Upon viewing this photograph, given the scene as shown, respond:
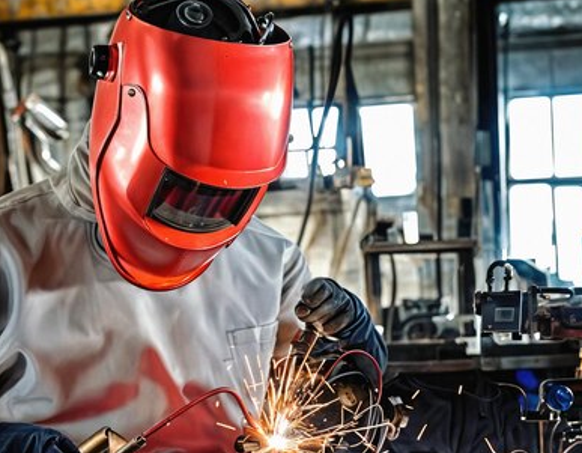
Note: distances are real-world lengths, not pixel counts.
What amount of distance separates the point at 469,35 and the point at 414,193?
2401mm

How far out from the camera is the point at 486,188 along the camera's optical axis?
805cm

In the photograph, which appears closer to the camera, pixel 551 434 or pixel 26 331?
pixel 26 331

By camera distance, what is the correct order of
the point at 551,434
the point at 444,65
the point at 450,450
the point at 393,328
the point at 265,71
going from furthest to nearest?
the point at 444,65
the point at 393,328
the point at 450,450
the point at 551,434
the point at 265,71

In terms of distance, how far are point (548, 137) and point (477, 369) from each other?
5.96 meters

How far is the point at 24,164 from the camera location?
8027mm

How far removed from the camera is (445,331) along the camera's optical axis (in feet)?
17.5

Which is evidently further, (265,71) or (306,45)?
(306,45)

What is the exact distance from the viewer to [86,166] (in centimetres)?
222

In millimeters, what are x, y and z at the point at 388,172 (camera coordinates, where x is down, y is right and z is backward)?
(-442, 800, -9882)

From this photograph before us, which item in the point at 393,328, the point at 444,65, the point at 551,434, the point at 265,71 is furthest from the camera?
the point at 444,65

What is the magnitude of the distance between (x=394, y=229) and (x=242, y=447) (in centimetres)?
548

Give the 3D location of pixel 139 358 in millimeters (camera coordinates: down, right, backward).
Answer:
(248, -284, -2227)

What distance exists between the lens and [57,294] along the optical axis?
2191 mm

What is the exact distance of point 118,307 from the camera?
2236 mm

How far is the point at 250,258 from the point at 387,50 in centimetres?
778

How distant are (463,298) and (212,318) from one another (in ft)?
11.1

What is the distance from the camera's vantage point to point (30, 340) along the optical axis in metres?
2.15

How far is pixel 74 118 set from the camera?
10.2 meters

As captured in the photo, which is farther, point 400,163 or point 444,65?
point 400,163

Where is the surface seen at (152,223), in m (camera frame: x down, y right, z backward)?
(-0.01, -0.25, -2.14)

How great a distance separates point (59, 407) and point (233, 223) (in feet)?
1.52

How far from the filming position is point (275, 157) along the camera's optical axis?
2.15 meters
